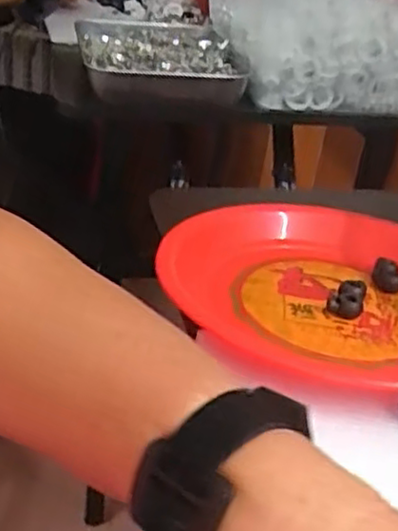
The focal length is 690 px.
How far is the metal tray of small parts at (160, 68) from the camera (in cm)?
88.7
